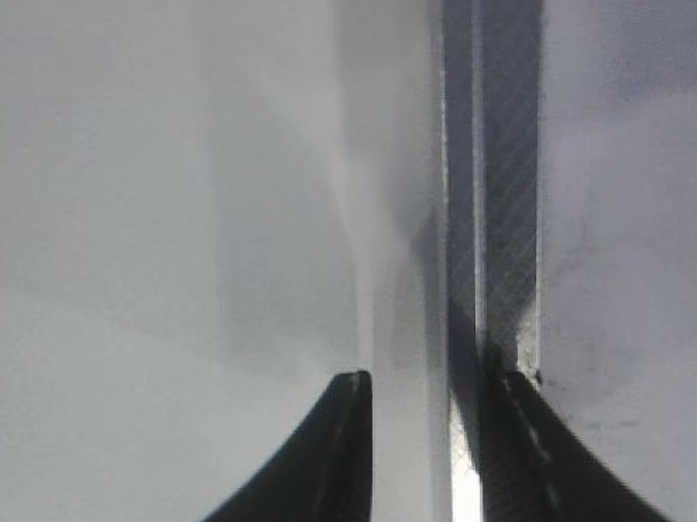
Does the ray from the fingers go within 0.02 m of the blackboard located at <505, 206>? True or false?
False
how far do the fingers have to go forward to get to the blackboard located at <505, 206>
0.005 m
